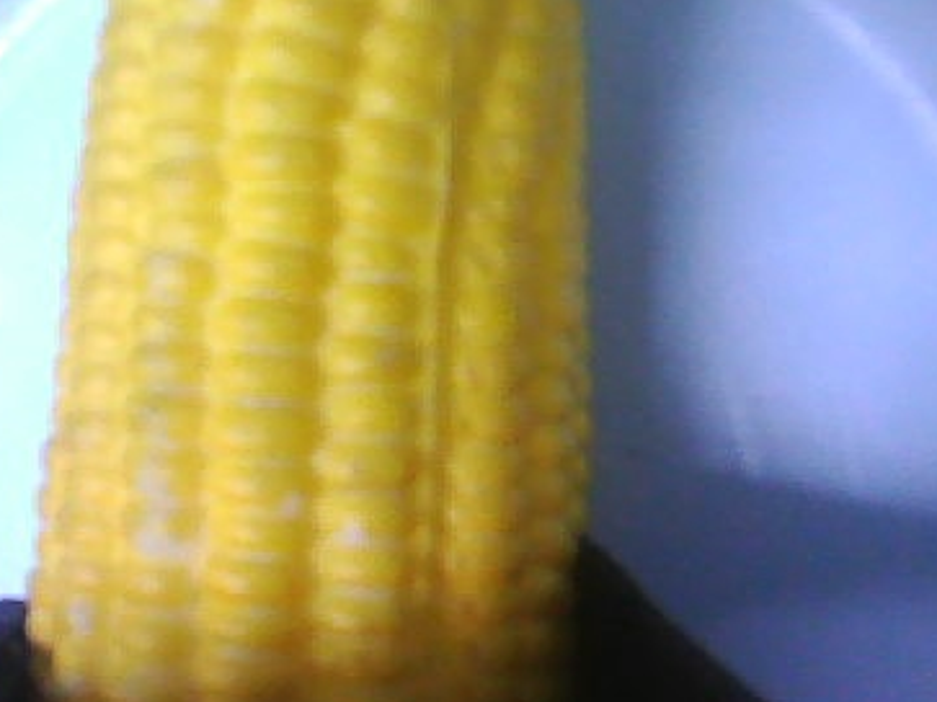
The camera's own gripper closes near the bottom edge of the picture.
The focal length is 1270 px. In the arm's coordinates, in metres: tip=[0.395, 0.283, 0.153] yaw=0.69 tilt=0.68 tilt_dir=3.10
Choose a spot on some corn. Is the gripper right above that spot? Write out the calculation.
Corn: pixel (318, 393)
Spot straight below the gripper: (316, 685)
Gap right in the image ≈ 0.014 m
Gap up in the image ≈ 0.026 m
Image right, in the arm's axes = (cos(yaw), sin(yaw)) = (cos(0.69), sin(0.69)) = (0.771, 0.637)
Image up, in the arm's axes = (-sin(yaw), cos(yaw)) = (-0.637, 0.771)
Move = gap right * image right + gap up * image up = 0.014 * (0.771, 0.637) + 0.026 * (-0.637, 0.771) = (-0.006, 0.029) m
Goal = tip + move = (0.395, 0.283) + (-0.006, 0.029) = (0.389, 0.312) m
Distance to move = sqrt((-0.006)^2 + 0.029^2) = 0.030 m
Lined up (within 0.02 m)? 0.030 >= 0.02, so no
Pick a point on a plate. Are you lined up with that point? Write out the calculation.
Plate: pixel (809, 158)
Spot straight below the gripper: (316, 685)
Gap right in the image ≈ 0.040 m
Gap up in the image ≈ 0.049 m
Image right, in the arm's axes = (cos(yaw), sin(yaw)) = (cos(0.69), sin(0.69)) = (0.771, 0.637)
Image up, in the arm's axes = (-sin(yaw), cos(yaw)) = (-0.637, 0.771)
Move = gap right * image right + gap up * image up = 0.040 * (0.771, 0.637) + 0.049 * (-0.637, 0.771) = (0.000, 0.063) m
Goal = tip + move = (0.395, 0.283) + (0.000, 0.063) = (0.395, 0.346) m
Distance to move = sqrt(0.000^2 + 0.063^2) = 0.063 m
Lined up (within 0.02 m)? 0.063 >= 0.02, so no
